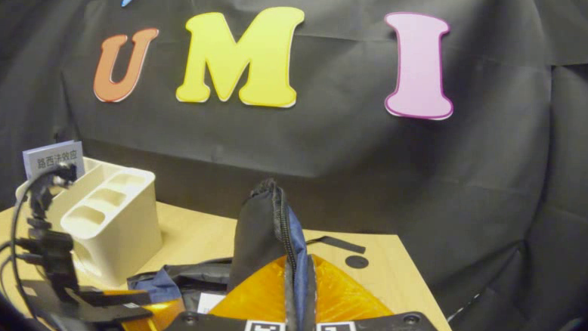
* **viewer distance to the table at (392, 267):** 50.2 cm
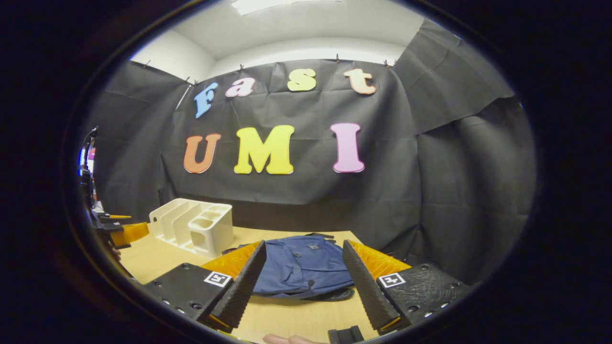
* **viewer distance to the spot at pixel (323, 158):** 76.7 cm
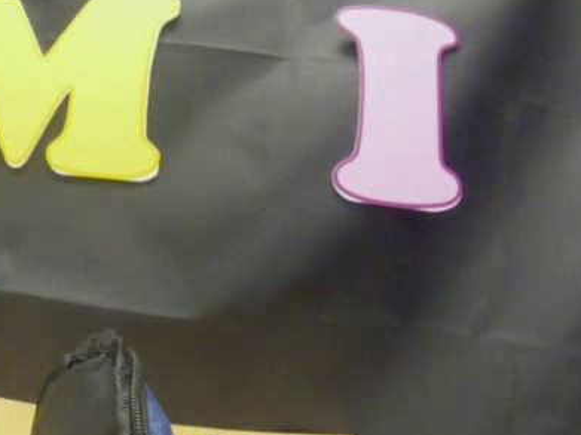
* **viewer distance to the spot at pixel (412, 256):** 59.0 cm
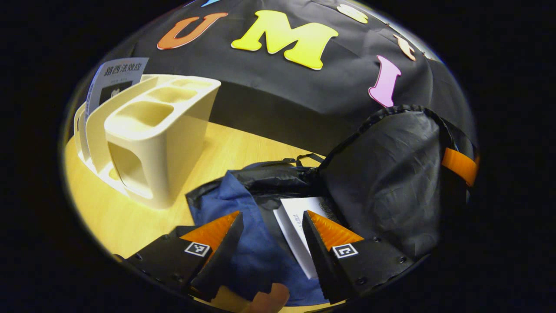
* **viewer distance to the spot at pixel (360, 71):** 33.2 cm
